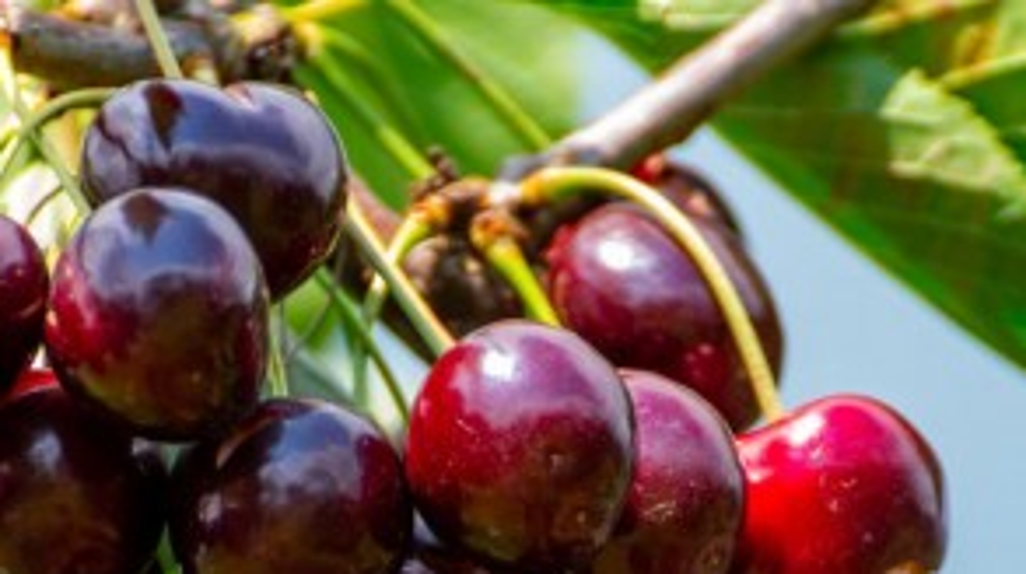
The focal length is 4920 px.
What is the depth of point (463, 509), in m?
0.451
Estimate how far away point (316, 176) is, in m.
0.462
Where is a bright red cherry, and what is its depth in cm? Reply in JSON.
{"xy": [838, 523], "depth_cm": 47.7}
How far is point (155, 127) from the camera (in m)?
0.457
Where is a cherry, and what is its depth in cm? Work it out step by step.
Location: (229, 162)
Opposite edges: (99, 110), (341, 211)
Size in the image = sqrt((341 - 99)^2 + (211 - 110)^2) = 262 px
Actual size ≈ 2.4 cm
Distance from the camera = focal length * actual size / size in the image = 4920 * 2.4 / 262 = 45.1 cm
